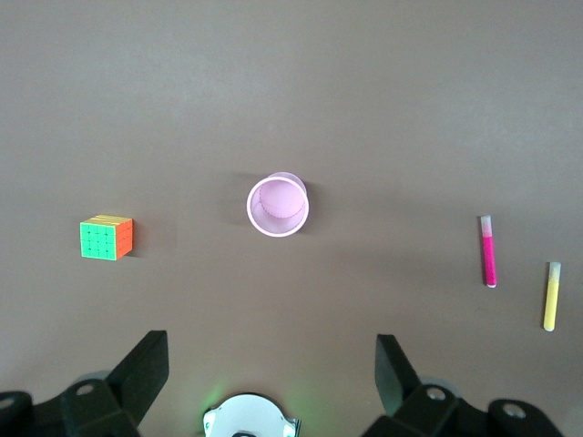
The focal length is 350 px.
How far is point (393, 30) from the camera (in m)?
0.54
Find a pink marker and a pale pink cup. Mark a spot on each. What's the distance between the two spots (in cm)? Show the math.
Pink marker: pixel (490, 250), depth ≈ 60.9 cm
Pale pink cup: pixel (277, 206), depth ≈ 60.9 cm
Difference across the image ≈ 37.8 cm
Depth difference = 60.9 − 60.9 = 0.0 cm
Straight-line distance = √(difference across the image² + depth difference²) = √(37.8² + 0.0²) = 37.8 cm
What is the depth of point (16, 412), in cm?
9.4
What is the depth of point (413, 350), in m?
0.67
